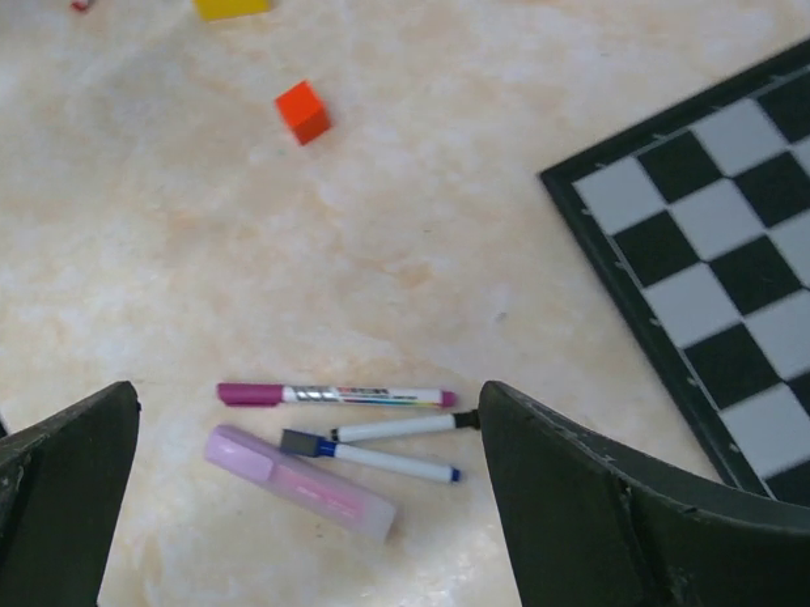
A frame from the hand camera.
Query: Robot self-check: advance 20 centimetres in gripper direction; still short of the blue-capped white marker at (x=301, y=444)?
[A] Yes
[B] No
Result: B
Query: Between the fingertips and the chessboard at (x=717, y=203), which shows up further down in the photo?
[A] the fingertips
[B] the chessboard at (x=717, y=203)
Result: A
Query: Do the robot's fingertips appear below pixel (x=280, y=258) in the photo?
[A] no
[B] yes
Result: B
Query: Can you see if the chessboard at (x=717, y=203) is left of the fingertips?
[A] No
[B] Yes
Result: A
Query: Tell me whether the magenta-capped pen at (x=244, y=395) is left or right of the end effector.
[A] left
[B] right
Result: A
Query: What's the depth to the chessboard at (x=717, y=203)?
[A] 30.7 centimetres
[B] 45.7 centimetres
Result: A
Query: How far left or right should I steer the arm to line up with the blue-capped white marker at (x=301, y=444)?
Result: left 0.9 centimetres
